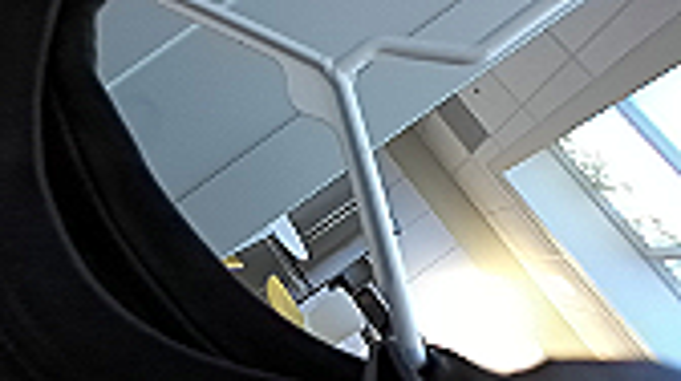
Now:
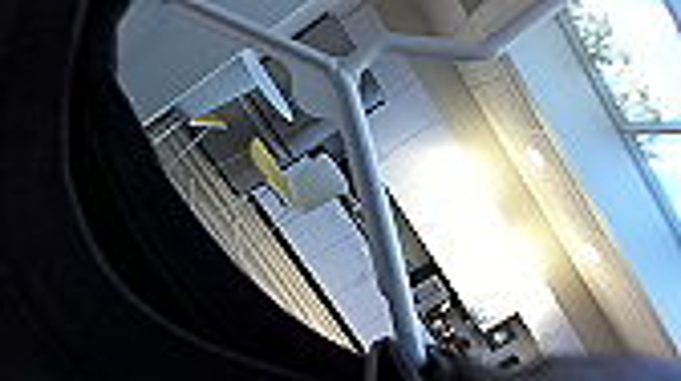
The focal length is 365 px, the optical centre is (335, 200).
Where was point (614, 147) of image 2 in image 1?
[643, 273]
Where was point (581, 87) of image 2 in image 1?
[593, 214]
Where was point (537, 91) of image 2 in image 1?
[547, 218]
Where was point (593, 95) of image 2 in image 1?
[606, 221]
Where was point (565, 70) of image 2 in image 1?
[572, 199]
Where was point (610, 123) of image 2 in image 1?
[632, 249]
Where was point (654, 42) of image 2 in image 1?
[649, 173]
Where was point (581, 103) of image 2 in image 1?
[596, 229]
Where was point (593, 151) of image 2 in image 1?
[621, 277]
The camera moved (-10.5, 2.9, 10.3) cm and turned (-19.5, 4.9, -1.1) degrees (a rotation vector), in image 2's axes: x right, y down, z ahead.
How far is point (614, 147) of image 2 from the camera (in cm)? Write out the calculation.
Same point in image 1: (643, 273)
Lens distortion: small
With the camera's turn undone = (643, 273) rotated by (19.5, -4.9, 1.1) degrees = (590, 152)
Disparity in x = 590 - 614 = -24 px
Pixels from centre = 590 - 335 = 255 px
Depth = (focal length * move right - pixels from centre * move ahead) / disparity = (365 * (-10.5) - 255 * 10.3) / (-24) = (-3832.5 - 2626.5) / (-24) = -6459 / (-24) = 269.1 cm
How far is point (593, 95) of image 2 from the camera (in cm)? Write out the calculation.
Same point in image 1: (606, 221)
Lens distortion: small
With the camera's turn undone = (606, 221) rotated by (19.5, -4.9, 1.1) degrees = (570, 101)
Disparity in x = 570 - 593 = -23 px
Pixels from centre = 570 - 335 = 235 px
Depth = (focal length * move right - pixels from centre * move ahead) / disparity = (365 * (-10.5) - 235 * 10.3) / (-23) = (-3832.5 - 2420.5) / (-23) = -6253 / (-23) = 271.9 cm
